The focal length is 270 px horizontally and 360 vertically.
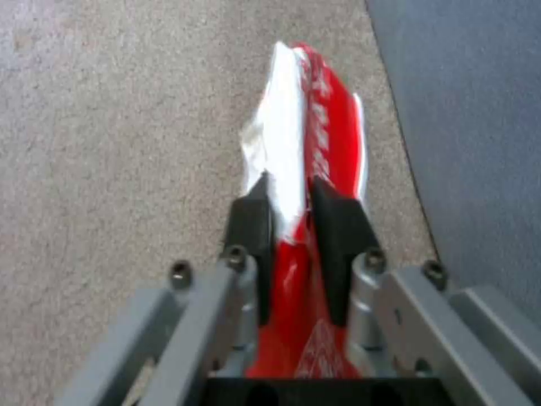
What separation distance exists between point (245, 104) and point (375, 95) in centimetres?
10.1

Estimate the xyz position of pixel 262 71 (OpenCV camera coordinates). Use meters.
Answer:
(-0.006, -0.075, 0.204)

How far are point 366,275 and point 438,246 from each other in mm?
113

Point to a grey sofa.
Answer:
(479, 113)

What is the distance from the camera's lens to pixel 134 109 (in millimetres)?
176

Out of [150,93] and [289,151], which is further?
[150,93]

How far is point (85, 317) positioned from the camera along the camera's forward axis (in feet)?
0.46

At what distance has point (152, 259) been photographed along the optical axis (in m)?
0.15

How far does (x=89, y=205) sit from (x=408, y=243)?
19.7 centimetres

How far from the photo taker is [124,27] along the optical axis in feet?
0.63

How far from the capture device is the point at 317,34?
8.81 inches

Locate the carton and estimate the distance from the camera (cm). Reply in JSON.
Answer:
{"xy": [315, 130], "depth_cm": 13.9}

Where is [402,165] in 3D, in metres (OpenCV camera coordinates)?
(0.095, -0.021, 0.197)

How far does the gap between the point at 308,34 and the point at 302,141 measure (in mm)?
127

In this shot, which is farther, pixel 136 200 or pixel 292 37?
pixel 292 37

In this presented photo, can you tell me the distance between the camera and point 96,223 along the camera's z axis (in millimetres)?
152

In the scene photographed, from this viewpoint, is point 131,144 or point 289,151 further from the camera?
point 131,144

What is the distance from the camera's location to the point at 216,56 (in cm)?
20.1

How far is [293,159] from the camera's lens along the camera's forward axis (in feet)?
0.40
